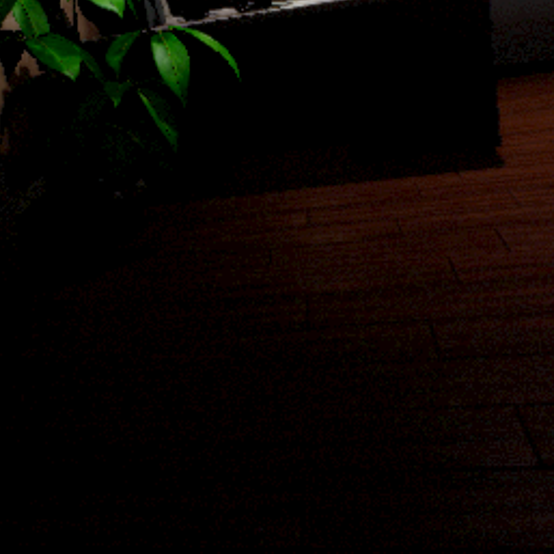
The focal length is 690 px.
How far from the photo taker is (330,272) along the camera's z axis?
2559 mm

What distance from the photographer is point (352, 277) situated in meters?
2.51

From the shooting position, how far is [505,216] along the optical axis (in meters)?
2.82

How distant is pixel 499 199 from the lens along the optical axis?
299 cm

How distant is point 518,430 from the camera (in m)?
1.74

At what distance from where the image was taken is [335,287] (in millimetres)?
2452

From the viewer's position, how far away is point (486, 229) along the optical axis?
2733mm

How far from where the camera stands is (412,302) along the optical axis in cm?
230

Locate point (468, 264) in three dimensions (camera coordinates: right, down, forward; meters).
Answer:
(0.63, -0.07, 2.50)

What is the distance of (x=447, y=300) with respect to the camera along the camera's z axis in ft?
7.51
